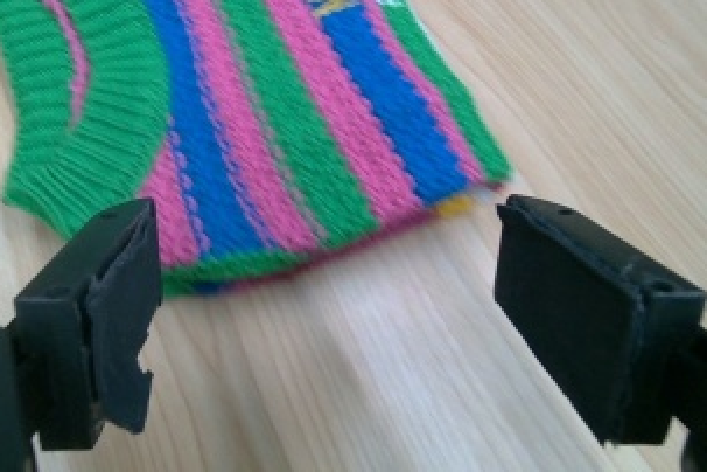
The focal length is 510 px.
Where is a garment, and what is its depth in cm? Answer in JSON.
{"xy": [260, 87], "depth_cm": 15.2}
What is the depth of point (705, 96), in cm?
21.4
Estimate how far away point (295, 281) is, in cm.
14.6
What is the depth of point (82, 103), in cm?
14.6
